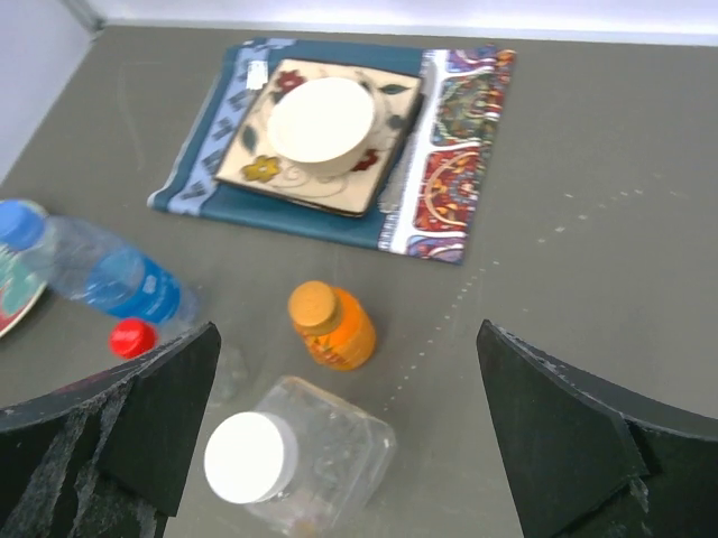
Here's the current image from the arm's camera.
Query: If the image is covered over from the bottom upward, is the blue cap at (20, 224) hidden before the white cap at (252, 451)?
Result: No.
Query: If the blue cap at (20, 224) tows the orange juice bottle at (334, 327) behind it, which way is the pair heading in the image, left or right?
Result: Left.
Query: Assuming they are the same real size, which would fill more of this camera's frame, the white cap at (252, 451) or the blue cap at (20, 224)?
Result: The white cap.
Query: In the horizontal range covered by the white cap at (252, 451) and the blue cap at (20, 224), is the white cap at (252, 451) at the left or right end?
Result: Right.
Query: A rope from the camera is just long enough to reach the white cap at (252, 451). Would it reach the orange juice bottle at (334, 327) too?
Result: No.
